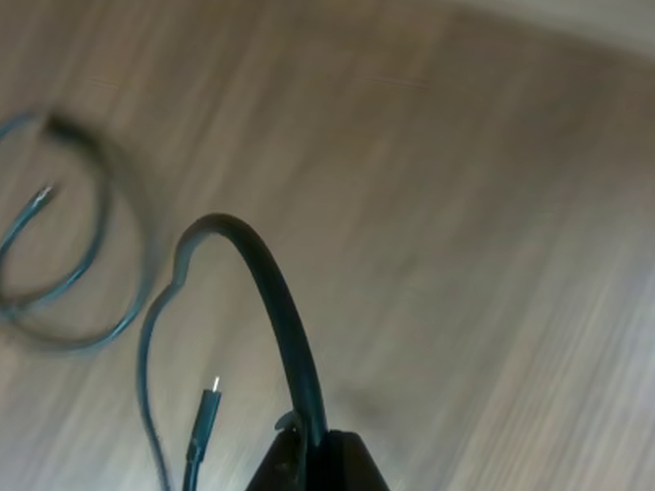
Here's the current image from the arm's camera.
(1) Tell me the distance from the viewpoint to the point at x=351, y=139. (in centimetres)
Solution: 34.7 cm
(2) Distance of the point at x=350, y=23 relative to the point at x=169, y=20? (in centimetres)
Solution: 13.6 cm
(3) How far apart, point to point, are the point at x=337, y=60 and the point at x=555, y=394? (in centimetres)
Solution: 24.9 cm
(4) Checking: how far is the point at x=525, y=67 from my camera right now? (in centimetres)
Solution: 32.7 cm
